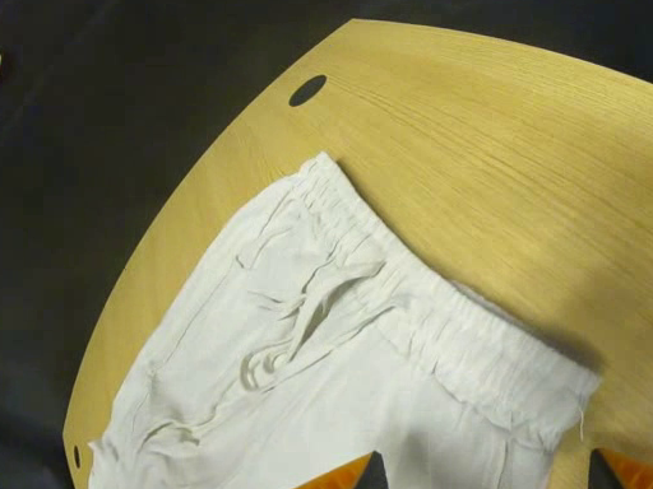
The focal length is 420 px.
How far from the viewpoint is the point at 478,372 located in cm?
13.7

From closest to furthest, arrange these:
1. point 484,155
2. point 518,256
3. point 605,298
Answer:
point 605,298, point 518,256, point 484,155

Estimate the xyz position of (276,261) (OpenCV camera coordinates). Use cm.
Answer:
(-3.6, 1.3, 28.3)

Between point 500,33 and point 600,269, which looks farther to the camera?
point 500,33

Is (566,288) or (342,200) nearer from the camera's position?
(566,288)

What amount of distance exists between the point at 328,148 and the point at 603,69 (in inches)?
8.86

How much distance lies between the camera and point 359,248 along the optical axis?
22.9 centimetres

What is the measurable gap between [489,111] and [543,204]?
10.0 cm

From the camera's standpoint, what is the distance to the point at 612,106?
0.612 feet

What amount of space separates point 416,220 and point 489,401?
0.435 ft

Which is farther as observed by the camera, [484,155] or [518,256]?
[484,155]

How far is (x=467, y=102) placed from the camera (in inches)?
10.39

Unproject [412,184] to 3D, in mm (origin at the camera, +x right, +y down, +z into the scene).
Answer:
(53, -44, 252)

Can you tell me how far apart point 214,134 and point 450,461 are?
20.94 inches

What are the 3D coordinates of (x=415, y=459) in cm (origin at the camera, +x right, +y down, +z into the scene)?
(3.0, 9.8, 14.1)

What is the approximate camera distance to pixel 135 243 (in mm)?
573

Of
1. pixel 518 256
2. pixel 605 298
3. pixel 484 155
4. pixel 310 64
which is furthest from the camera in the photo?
pixel 310 64

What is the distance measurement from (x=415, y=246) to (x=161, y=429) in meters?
0.267

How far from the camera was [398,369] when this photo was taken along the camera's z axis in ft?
0.549

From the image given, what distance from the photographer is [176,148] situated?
516 mm

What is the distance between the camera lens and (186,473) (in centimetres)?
24.9

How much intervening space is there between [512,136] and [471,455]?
201 mm

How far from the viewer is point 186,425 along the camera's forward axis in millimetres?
278
